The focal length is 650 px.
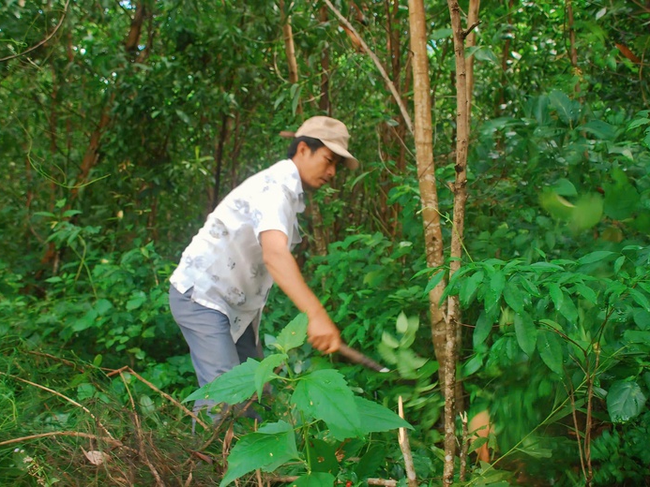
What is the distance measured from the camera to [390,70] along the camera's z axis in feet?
14.1

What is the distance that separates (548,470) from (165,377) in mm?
2116

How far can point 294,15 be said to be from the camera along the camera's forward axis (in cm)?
458

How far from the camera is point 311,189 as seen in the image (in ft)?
9.20

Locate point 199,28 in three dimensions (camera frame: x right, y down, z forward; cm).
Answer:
(-96, -165, 501)

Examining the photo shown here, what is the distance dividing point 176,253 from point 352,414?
4259 millimetres

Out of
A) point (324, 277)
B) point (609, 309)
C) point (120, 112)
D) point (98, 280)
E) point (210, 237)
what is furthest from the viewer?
point (120, 112)

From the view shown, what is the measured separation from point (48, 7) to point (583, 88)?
3516mm

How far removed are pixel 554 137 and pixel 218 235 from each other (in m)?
1.40

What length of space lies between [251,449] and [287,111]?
3.59 meters

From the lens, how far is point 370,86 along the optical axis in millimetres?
5247

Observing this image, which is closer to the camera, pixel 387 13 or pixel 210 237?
pixel 210 237

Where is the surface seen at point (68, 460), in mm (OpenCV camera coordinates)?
(-724, 612, 1854)

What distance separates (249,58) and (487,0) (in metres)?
2.51

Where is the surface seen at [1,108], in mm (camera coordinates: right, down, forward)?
(-2175, -911, 4431)

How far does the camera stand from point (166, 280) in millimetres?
4069

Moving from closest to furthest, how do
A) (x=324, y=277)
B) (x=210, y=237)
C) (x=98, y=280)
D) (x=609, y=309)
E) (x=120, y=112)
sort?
1. (x=609, y=309)
2. (x=210, y=237)
3. (x=324, y=277)
4. (x=98, y=280)
5. (x=120, y=112)

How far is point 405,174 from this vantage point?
3513mm

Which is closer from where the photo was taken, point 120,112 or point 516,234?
point 516,234

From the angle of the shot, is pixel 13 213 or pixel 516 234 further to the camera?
pixel 13 213

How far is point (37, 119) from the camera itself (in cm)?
511

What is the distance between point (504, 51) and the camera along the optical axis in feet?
14.4

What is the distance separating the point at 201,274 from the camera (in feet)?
8.51
